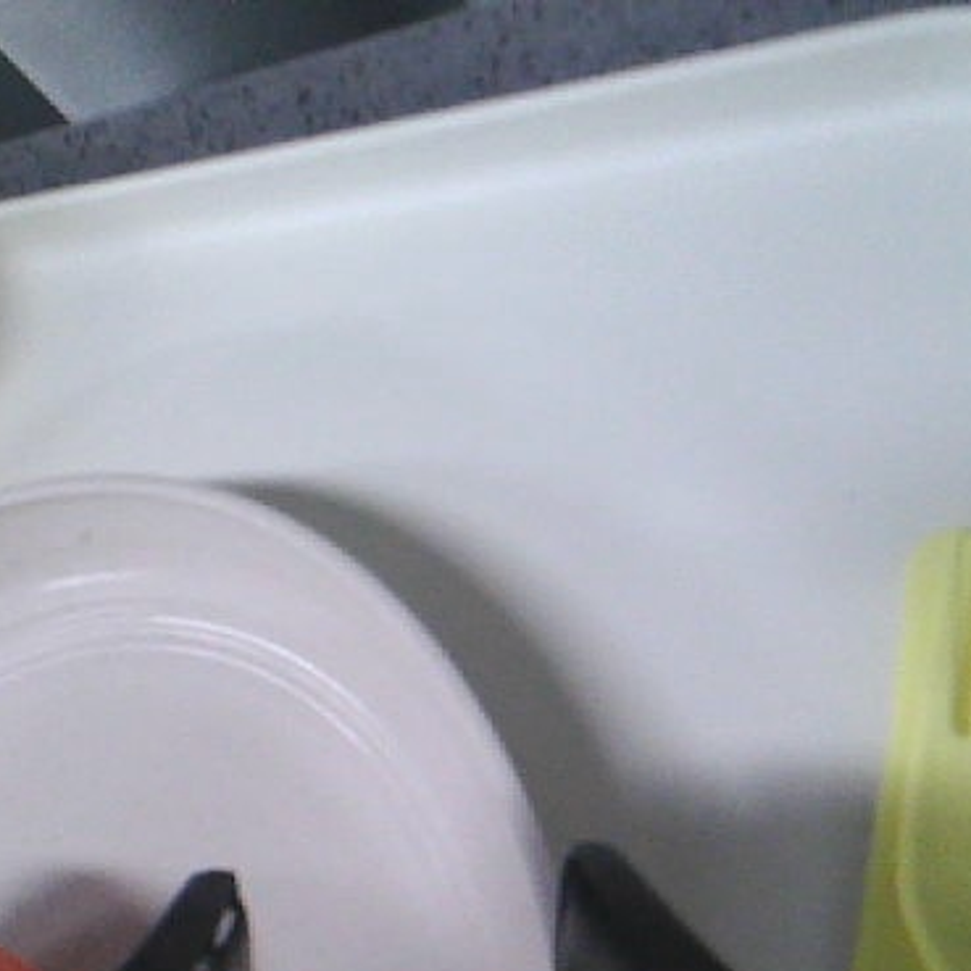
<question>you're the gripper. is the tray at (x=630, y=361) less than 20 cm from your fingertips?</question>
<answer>yes</answer>
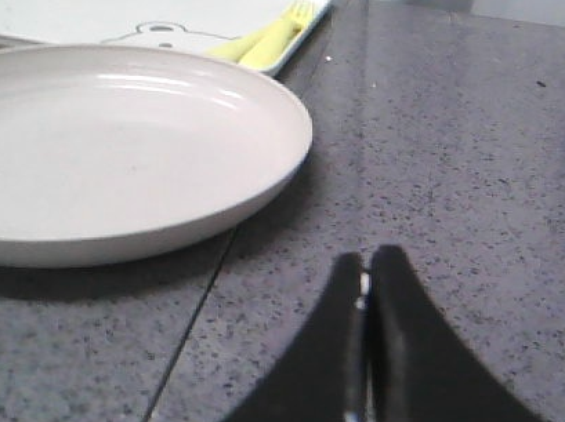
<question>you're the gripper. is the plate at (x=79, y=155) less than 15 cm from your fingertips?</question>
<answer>no</answer>
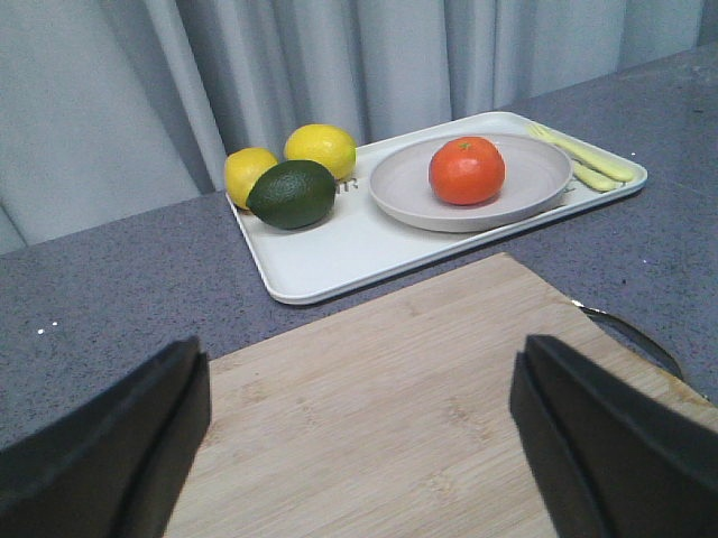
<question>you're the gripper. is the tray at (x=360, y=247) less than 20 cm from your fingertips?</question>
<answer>no</answer>
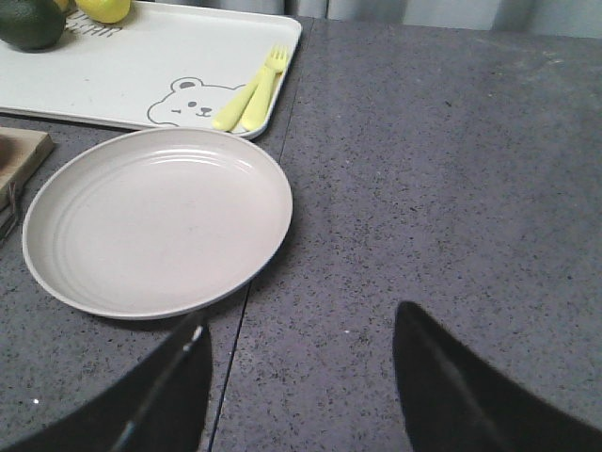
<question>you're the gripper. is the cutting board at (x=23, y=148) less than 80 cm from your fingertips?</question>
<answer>yes</answer>
